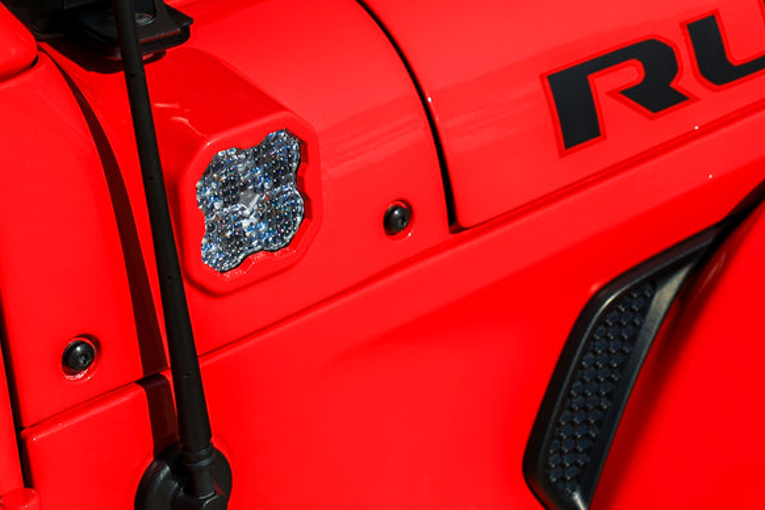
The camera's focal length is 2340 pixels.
**Question:** How long is the clear led lamp lens in reality?
**Answer:** It measures roughly 70 mm.

**Question:** What's the depth to the letter r?
**Answer:** 1183 mm, roughly.

